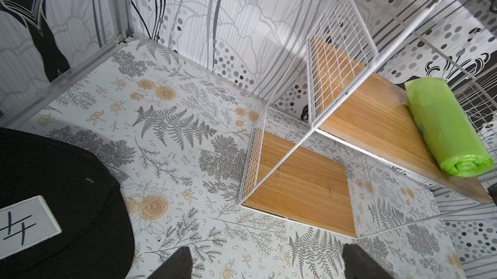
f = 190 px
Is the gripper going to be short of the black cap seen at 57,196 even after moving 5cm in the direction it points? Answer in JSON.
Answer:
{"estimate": true}
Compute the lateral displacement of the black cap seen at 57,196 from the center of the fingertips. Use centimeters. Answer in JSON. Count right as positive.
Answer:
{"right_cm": -23.5}
